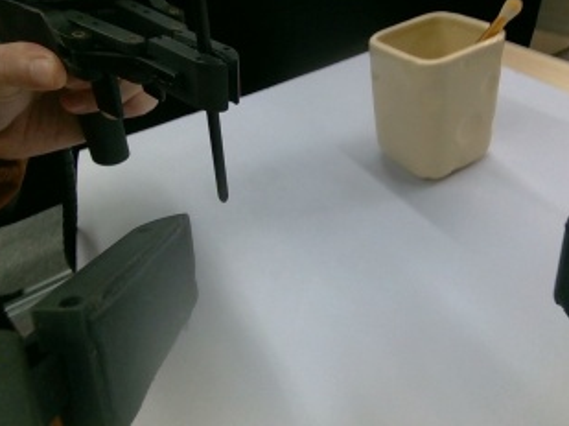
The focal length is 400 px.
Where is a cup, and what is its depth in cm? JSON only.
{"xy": [433, 71], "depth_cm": 27.2}
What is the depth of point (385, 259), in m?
0.29
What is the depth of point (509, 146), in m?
0.36
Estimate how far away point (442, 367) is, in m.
0.23
